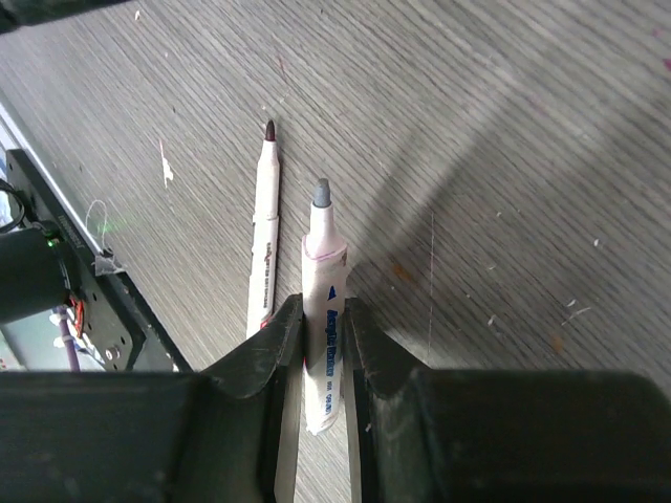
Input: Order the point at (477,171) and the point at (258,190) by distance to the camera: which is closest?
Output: the point at (477,171)
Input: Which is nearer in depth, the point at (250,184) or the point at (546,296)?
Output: the point at (546,296)
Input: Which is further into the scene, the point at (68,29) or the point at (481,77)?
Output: the point at (68,29)
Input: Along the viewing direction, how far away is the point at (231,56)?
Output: 0.154 meters
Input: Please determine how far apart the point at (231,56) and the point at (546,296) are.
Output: 0.136 meters
